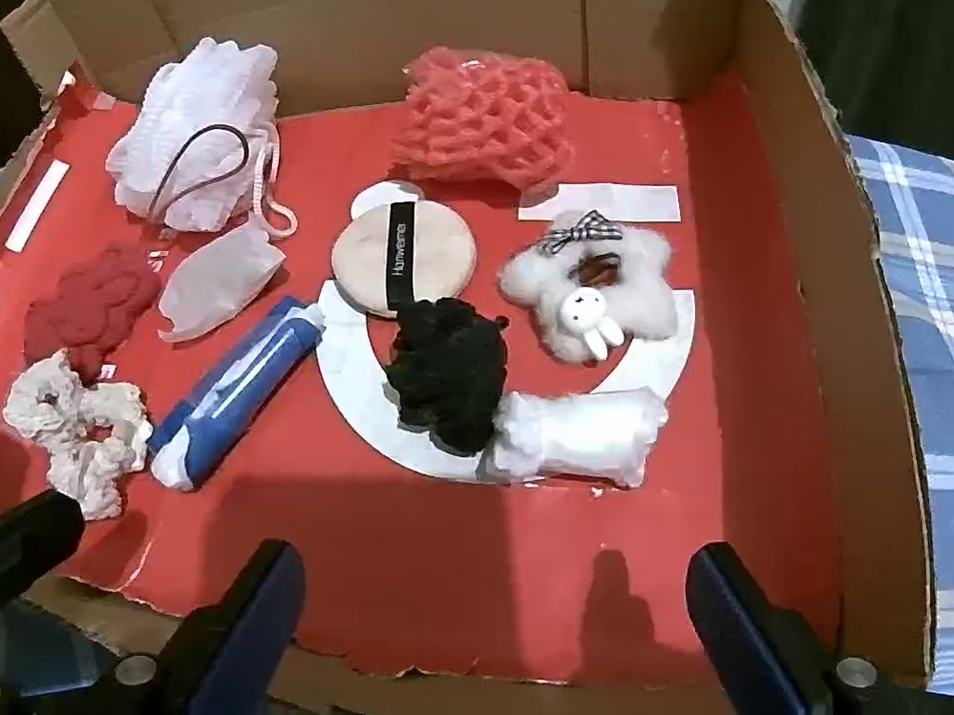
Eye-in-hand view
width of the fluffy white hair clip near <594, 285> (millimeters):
56
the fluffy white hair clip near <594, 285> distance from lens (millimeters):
192
